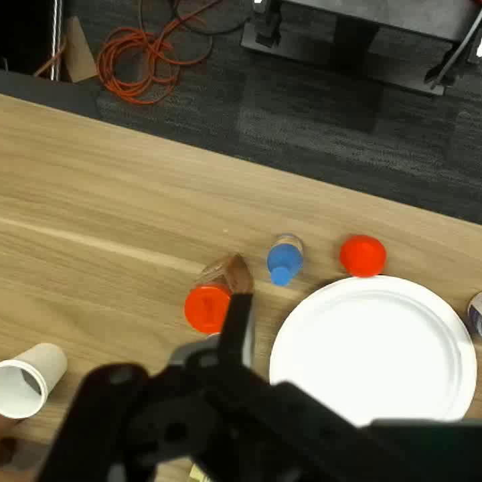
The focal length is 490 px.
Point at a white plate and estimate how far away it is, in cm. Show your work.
Position in the image: (374, 349)
Edge pixels: (271, 356), (472, 345)
Size in the image = √((472 − 271)² + (356 − 345)²) = 201 px
Real size ≈ 21.2 cm
Distance = focal length × real size ÷ size in the image = 490 × 21.2 ÷ 201 = 51.7 cm
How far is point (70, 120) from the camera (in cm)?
50.2
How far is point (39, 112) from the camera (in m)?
0.501
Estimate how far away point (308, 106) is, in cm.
159.7
